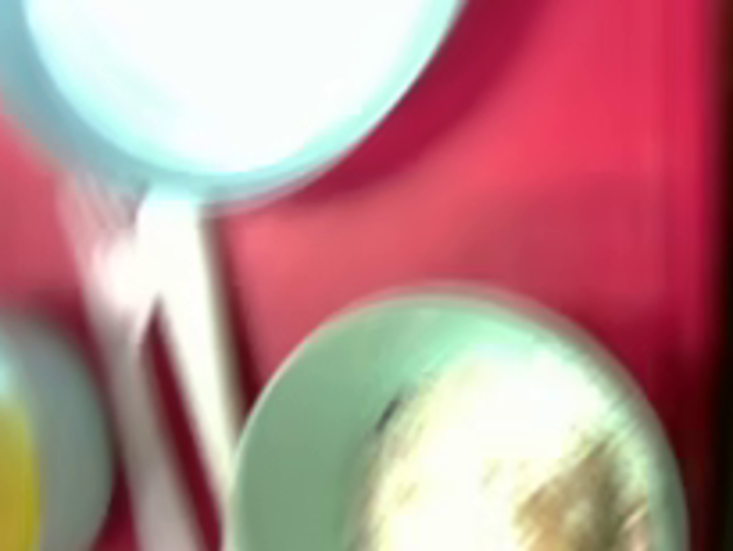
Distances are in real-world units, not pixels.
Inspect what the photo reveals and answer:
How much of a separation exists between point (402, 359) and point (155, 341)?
97 millimetres

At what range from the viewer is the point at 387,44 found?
336 millimetres

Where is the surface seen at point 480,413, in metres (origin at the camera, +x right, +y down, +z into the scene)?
(0.033, 0.038, 0.320)

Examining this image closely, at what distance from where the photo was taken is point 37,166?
40.3 cm

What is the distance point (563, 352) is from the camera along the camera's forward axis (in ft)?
1.00

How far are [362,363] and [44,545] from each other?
0.11 metres

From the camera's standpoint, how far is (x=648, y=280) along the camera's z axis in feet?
1.01

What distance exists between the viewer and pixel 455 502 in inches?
12.60

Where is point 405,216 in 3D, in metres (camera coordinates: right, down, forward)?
(0.013, -0.017, 0.341)

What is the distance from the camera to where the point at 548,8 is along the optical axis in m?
0.32

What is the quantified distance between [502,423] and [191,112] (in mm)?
137

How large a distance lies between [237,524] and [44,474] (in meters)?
0.07

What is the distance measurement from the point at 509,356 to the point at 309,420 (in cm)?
5.7

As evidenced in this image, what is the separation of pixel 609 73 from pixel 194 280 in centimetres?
14.1

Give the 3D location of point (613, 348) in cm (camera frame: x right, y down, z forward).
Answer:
(6.8, 2.0, 31.2)

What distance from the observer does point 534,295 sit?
323 millimetres

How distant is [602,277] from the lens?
31.4cm

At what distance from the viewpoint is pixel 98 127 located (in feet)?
1.24
